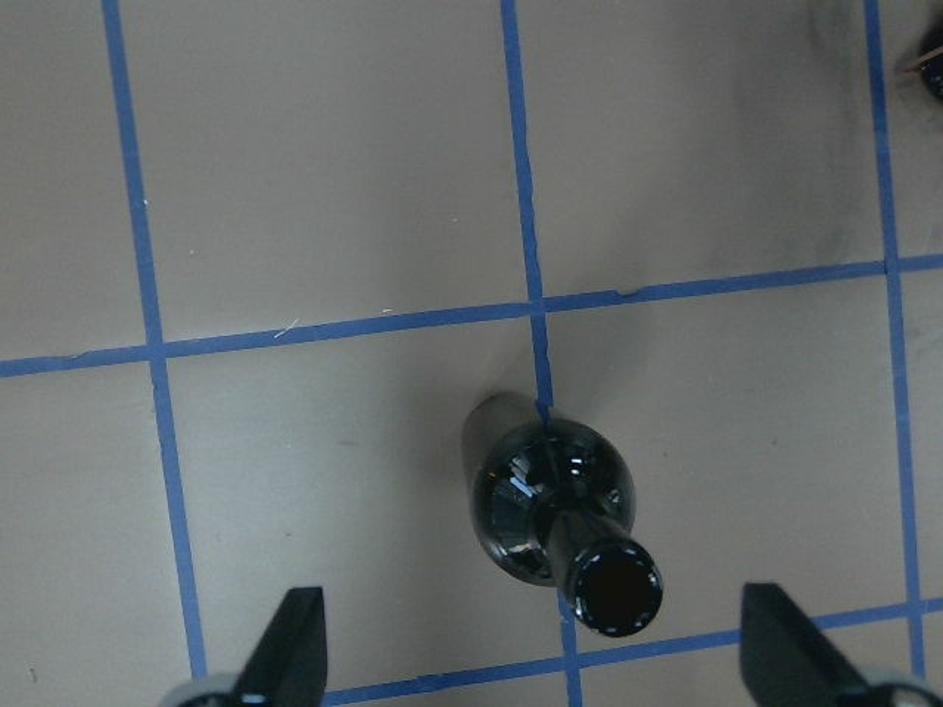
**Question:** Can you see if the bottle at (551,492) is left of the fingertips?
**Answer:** No

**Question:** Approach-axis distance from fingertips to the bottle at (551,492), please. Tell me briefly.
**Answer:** 111 millimeters along the approach axis.

